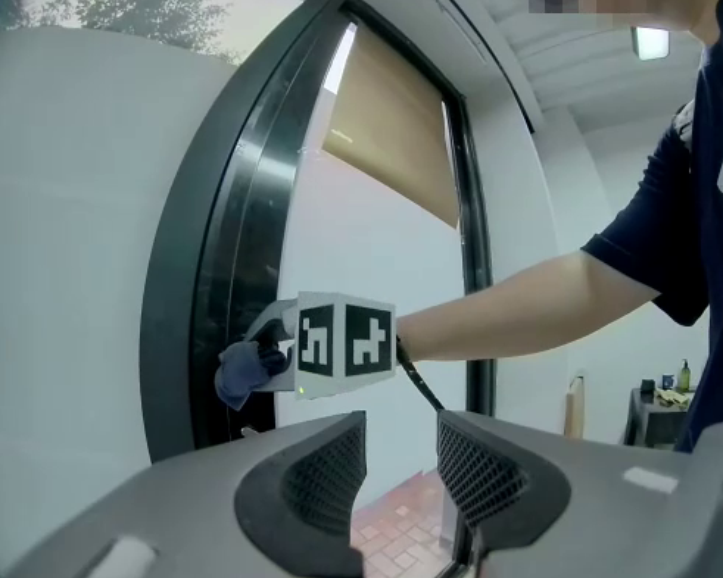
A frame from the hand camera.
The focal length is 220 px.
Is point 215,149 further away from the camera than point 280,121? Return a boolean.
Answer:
false
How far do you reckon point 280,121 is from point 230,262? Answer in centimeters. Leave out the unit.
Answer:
31.5
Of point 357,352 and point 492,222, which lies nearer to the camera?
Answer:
point 357,352
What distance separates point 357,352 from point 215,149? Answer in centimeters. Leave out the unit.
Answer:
38.4
